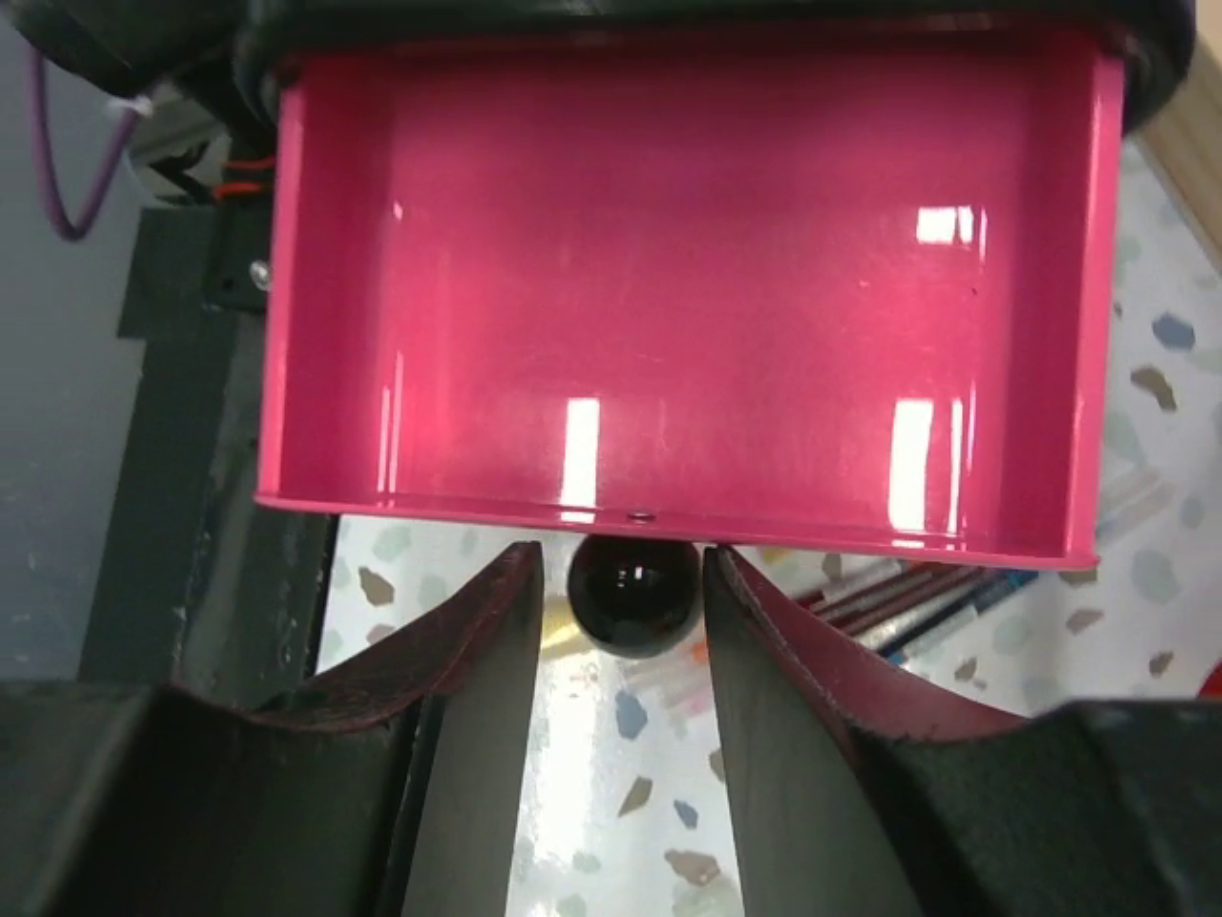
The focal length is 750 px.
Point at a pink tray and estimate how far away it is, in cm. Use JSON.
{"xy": [745, 285], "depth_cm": 17.5}
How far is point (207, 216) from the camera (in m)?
0.357
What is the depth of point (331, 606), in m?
0.324
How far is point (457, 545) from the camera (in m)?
0.318
